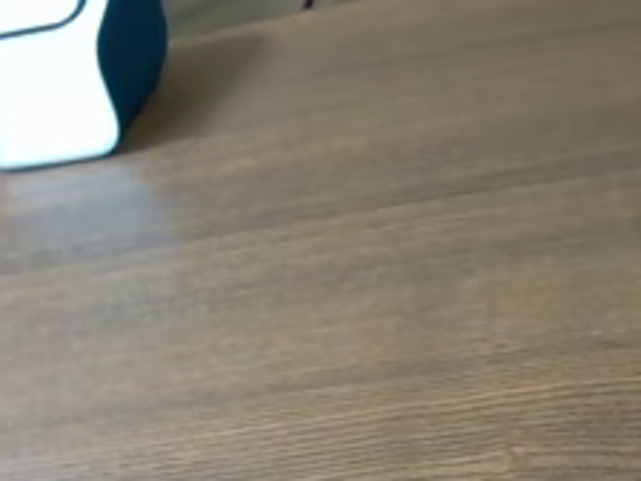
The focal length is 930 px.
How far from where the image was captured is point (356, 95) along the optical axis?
1.574 ft

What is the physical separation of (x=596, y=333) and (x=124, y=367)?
6.89 inches

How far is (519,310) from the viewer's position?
31.6 cm

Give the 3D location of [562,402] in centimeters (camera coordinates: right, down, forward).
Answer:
(7.5, 5.0, 27.6)

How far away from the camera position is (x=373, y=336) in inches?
12.95

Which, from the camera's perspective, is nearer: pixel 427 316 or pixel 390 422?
pixel 390 422

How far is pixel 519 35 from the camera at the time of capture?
48.0 cm

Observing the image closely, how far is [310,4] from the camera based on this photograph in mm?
609

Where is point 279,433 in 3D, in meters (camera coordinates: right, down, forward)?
(-0.012, 0.063, 0.306)

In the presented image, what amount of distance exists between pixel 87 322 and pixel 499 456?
192 mm

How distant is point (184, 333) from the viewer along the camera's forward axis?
365 mm

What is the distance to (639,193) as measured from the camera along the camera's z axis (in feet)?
1.135

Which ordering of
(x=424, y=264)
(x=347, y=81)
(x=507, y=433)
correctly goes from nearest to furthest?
(x=507, y=433) → (x=424, y=264) → (x=347, y=81)

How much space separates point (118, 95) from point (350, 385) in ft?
0.814

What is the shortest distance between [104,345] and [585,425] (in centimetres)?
19.4

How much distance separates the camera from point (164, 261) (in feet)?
1.342

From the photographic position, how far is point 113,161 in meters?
0.502

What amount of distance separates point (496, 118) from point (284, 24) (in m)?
0.205

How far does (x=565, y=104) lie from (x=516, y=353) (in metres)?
0.159

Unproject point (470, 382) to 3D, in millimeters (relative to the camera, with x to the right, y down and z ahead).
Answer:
(49, 46, 295)

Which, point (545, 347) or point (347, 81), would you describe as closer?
point (545, 347)

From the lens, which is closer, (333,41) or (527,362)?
(527,362)

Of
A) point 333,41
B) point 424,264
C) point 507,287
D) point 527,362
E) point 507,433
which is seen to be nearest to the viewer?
point 507,433
